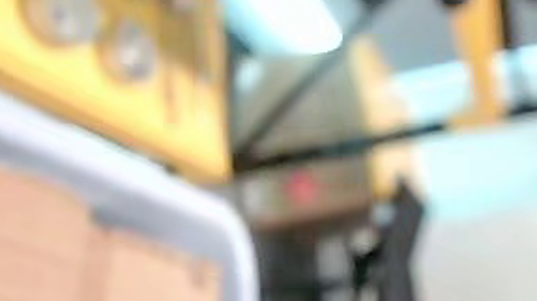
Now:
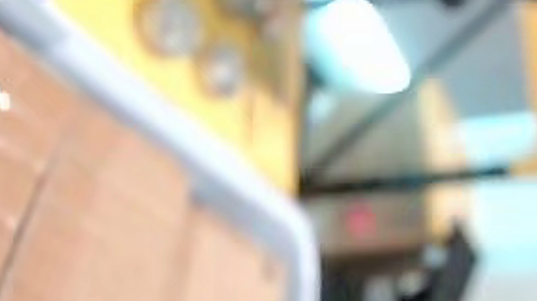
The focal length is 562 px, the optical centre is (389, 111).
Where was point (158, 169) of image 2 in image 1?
[51, 200]
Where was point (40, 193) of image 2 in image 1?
out of view
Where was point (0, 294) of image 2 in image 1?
out of view
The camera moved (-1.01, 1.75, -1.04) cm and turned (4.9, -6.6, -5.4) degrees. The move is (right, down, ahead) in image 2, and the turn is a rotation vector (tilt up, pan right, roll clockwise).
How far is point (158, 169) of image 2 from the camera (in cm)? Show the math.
In image 1: (51, 200)
Lens distortion: small
With the camera's turn undone = (51, 200) rotated by (-4.9, 6.6, 5.4) degrees = (121, 215)
Parallax in y = 215 - 169 = 46 px
Pixels from centre = 215 - 111 = 104 px
Depth = (focal length · move down - pixels from centre · move ahead) / parallax = (562 · 1.75 - 104 · (-1.04)) / 46 = (983.5 - (-108.16)) / 46 = 1091.66 / 46 = 23.7 cm
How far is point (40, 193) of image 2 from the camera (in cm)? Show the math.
In image 1: out of view, so can't triangulate
Depth by eye ≈ 17.4 cm
